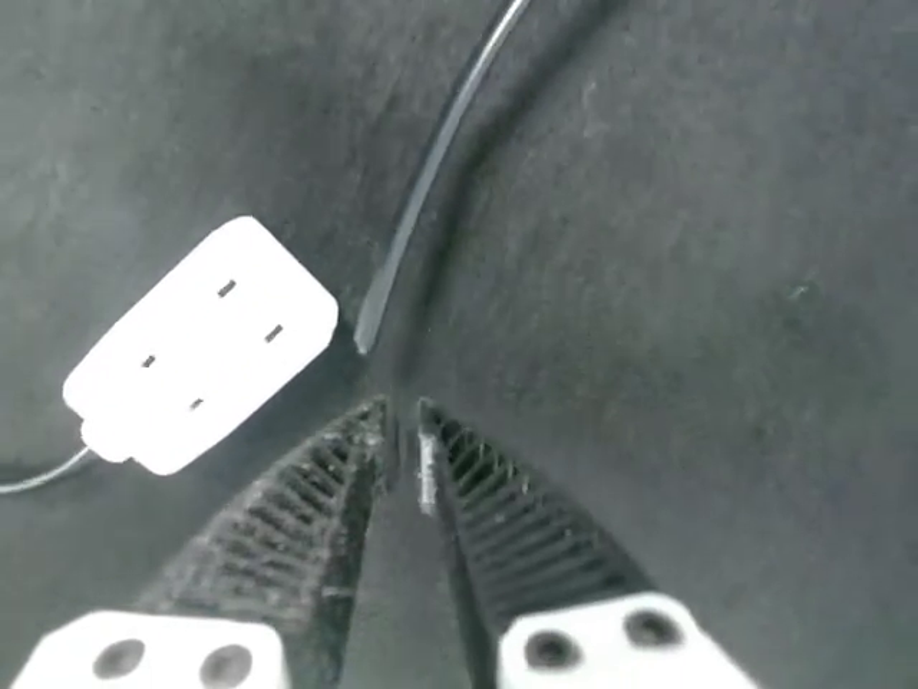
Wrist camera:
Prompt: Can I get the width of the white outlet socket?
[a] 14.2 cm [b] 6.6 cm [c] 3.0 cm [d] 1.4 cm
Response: c

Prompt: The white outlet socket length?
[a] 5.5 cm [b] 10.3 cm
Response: a

